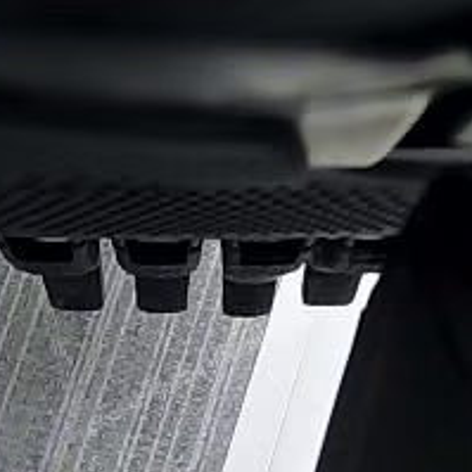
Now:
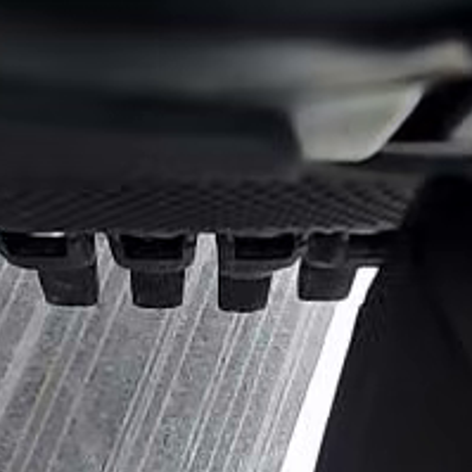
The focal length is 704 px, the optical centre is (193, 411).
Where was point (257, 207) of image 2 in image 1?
on the gripper
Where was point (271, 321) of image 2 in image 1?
hidden
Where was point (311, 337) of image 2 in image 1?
hidden
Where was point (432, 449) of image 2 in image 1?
on the gripper
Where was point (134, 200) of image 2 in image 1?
on the gripper
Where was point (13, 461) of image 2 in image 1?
out of view
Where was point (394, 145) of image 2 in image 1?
on the gripper
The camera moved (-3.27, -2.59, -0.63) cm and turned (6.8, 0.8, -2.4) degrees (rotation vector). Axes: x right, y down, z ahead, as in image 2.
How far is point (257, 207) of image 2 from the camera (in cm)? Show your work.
Match in image 1: it moves with the camera, so can't triangulate
Estimated depth ≈ 7.3 cm
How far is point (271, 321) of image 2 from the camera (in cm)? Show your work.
Match in image 1: hidden, so can't triangulate
Estimated depth ≈ 70.9 cm
